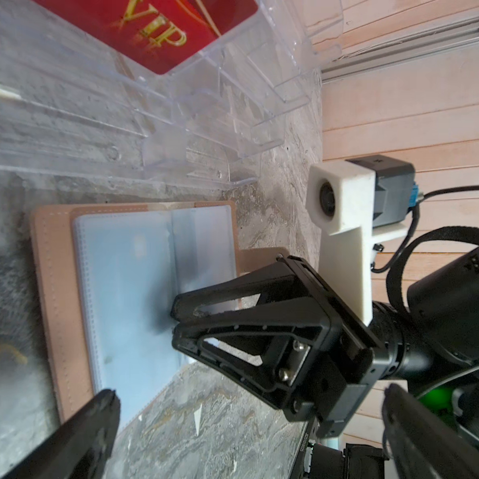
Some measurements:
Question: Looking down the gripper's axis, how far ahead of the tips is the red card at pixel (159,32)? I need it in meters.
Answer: Roughly 0.063 m ahead of the tips.

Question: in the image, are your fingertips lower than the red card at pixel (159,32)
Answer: Yes.

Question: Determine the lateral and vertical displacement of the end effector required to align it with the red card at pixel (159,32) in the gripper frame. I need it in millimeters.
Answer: It's 34 mm to the left and 110 mm up.

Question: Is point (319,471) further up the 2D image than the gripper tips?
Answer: No.

